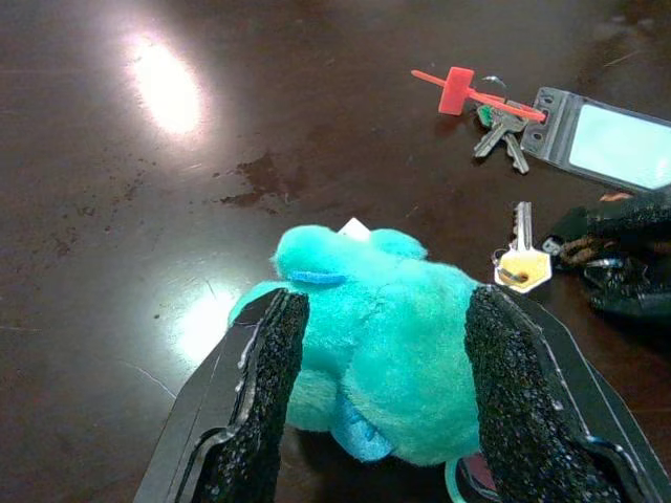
Q1. How far is the teal plush toy near 366,341 from where the picture was taken?
A1. 129 millimetres.

Q2. Give me the difference in range between the point at 558,65 and the point at 553,146, the first being farther.
A2. 34 millimetres.

Q3. What's the additional depth of the point at 438,17 compared with the point at 171,315?
A3. 107 millimetres.

Q4. From the camera's point of view, is the point at 482,418 or the point at 418,134 farther away?
A4. The point at 418,134.

Q5. How far is the teal plush toy near 366,341 to the point at 558,65?
A5. 225 millimetres.

Q6. How far is it from the point at 418,134 over to the point at 482,418?
A6. 167 millimetres.

Q7. The point at 116,23 — depth?
A7. 271 millimetres.

